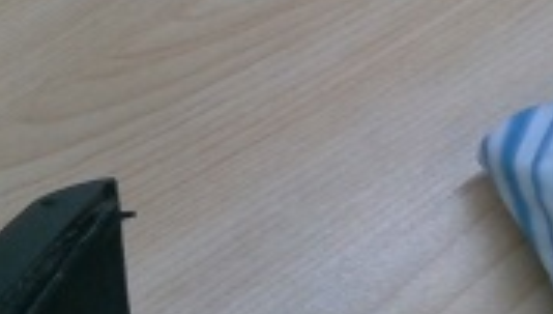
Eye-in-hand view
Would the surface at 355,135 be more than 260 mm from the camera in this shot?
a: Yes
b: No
b: No
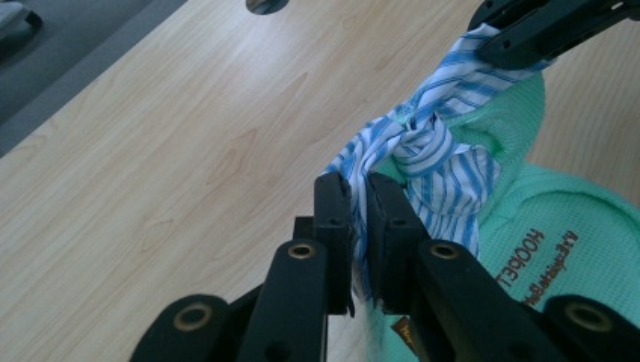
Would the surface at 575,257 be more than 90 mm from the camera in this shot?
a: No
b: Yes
b: Yes
